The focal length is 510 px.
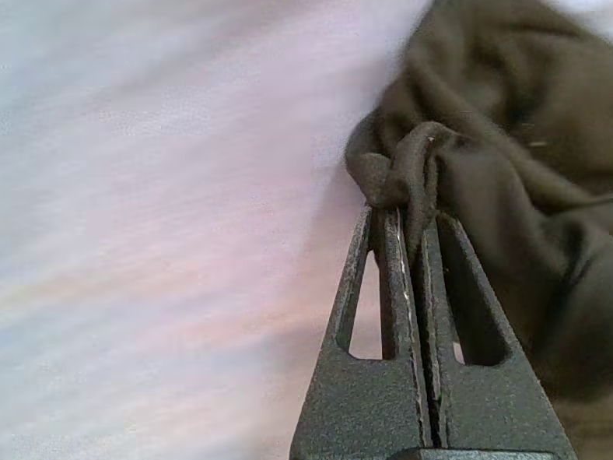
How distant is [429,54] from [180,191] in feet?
0.297

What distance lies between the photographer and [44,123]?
0.163 metres

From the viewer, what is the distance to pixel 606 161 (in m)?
0.150

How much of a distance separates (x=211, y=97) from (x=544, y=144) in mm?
108

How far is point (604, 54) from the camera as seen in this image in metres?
0.146

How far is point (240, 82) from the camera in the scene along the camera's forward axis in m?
0.168

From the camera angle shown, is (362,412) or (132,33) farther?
(132,33)

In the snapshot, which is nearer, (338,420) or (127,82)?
(338,420)

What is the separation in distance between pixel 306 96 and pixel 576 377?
122 millimetres

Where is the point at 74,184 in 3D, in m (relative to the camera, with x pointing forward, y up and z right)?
(0.166, 0.014, -0.072)

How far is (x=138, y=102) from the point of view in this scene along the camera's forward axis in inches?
6.50

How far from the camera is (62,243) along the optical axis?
0.558ft

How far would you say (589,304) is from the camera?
5.40 inches

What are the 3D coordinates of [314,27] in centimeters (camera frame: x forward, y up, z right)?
(16.8, 6.7, 0.3)

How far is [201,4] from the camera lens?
16.4 centimetres

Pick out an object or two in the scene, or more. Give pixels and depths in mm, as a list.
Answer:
- garment (602,194): 153 mm

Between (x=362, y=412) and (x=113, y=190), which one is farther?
(x=113, y=190)
